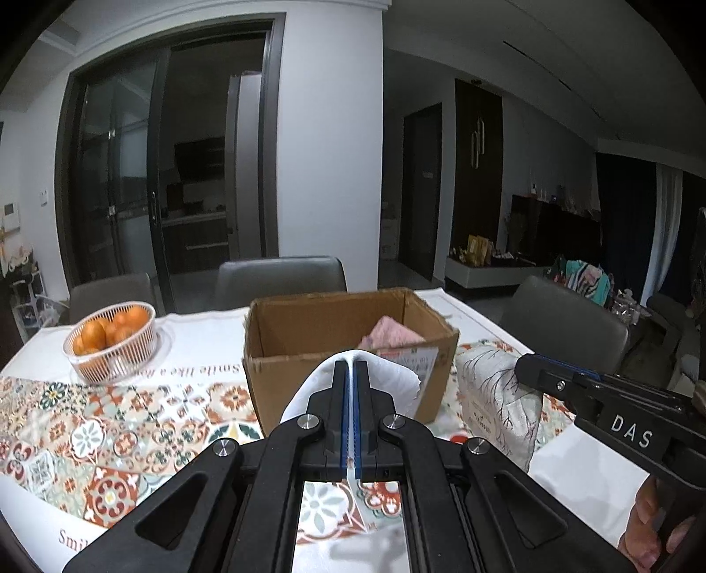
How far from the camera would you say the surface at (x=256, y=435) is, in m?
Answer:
0.32
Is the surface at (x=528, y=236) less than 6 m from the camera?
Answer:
yes
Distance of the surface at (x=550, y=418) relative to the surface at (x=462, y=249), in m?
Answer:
2.49
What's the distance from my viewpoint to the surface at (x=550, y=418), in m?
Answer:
0.33
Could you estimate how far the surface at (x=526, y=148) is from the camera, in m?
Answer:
2.38
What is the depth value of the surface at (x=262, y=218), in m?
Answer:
1.41
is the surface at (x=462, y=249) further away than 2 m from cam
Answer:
yes
